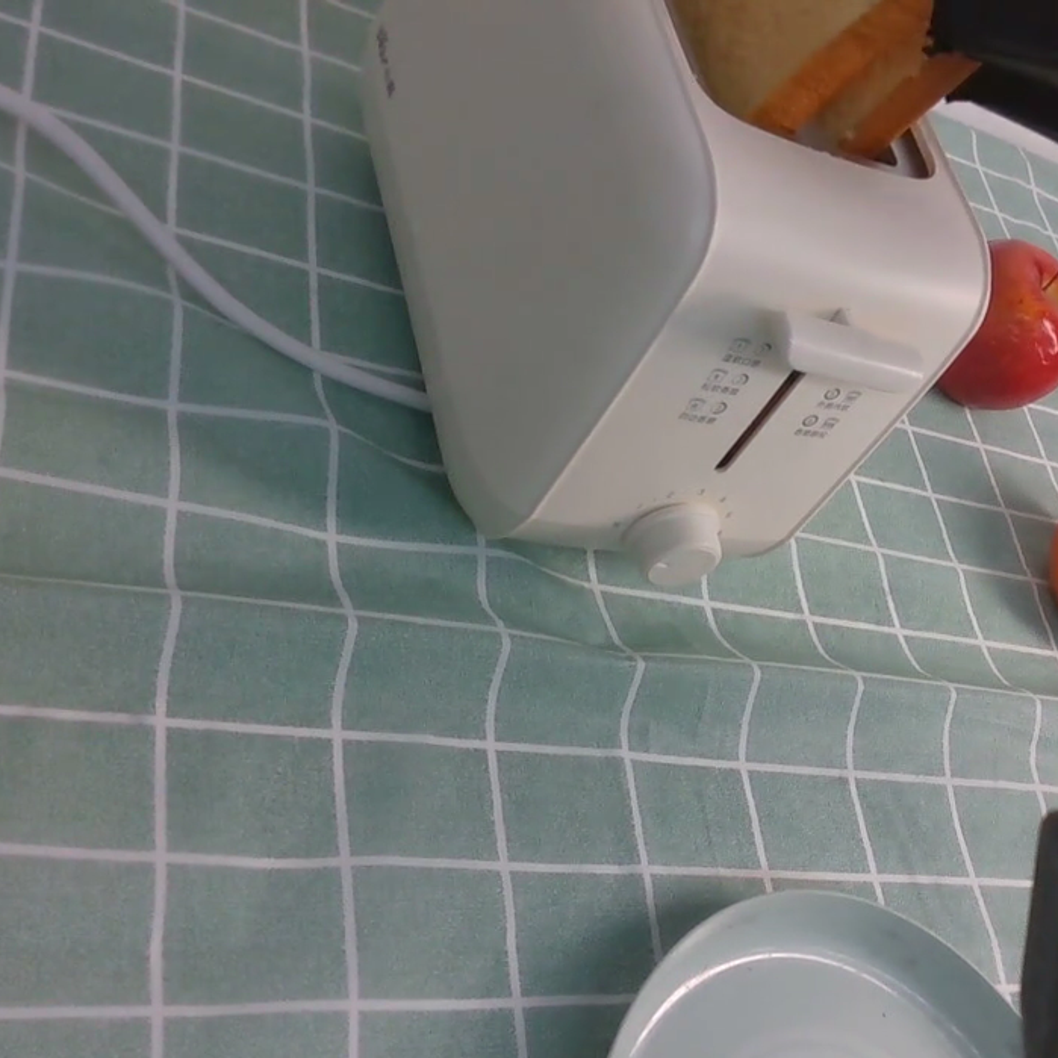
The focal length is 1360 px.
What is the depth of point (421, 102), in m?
0.460
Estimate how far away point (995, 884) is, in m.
0.522
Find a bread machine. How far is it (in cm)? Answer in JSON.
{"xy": [695, 289], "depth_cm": 35.6}
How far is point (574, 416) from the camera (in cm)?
39.2
